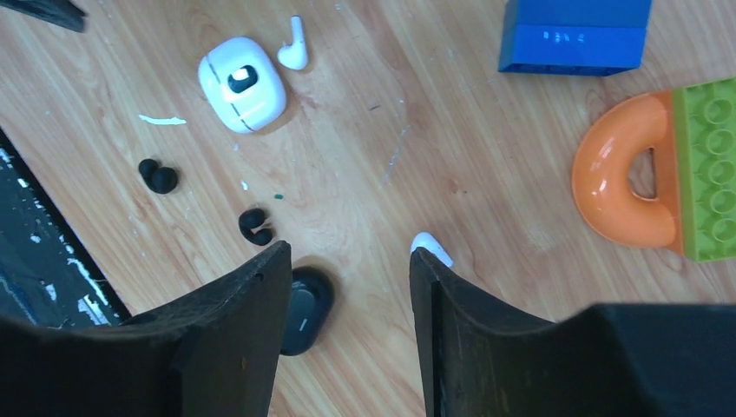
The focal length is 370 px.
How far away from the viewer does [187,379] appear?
62 millimetres

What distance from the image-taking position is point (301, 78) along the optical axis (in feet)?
0.781

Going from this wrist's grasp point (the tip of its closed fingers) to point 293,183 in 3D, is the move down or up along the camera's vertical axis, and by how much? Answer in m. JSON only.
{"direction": "up", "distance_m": 0.033}

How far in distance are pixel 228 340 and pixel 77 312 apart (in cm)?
29.6

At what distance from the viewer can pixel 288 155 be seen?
0.817 ft

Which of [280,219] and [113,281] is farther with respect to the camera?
[113,281]

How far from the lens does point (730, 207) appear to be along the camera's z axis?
0.648ft

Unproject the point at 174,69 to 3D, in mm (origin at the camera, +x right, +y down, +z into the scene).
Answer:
(-126, -91, 245)

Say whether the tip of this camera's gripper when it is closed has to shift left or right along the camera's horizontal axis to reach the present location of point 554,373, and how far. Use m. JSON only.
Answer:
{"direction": "right", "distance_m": 0.027}

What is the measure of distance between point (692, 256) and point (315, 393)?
0.859 ft

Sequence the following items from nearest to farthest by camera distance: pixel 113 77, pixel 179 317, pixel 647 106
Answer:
pixel 179 317, pixel 647 106, pixel 113 77

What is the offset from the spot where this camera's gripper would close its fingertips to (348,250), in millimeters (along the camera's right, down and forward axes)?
(-5, 13, 109)

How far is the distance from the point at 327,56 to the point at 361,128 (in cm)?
4.9

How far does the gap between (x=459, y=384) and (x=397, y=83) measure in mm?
197

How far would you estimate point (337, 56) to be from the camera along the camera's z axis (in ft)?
0.765

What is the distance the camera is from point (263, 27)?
0.234 metres

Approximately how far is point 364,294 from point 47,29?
280 mm

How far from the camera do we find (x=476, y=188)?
9.49 inches

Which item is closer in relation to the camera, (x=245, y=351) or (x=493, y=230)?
(x=245, y=351)

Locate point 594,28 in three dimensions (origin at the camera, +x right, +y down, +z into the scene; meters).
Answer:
(0.117, -0.090, 0.187)

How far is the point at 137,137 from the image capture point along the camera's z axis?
0.258 metres

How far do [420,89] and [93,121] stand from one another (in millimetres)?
227

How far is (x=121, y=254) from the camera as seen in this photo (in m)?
0.278

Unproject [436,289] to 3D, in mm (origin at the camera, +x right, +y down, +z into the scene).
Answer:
(18, 21, 94)

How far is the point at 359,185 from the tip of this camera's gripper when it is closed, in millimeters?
104

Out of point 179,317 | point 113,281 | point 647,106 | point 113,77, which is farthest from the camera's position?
point 113,281
